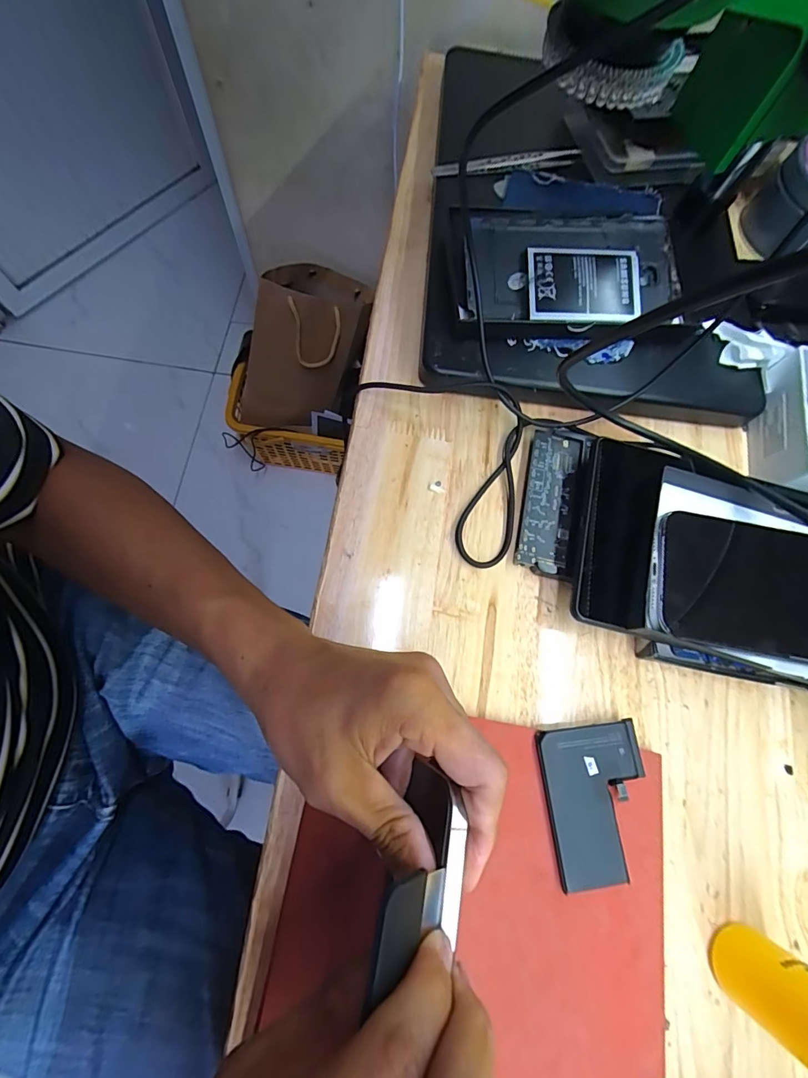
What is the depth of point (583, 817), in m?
0.231
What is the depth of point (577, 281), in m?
0.291
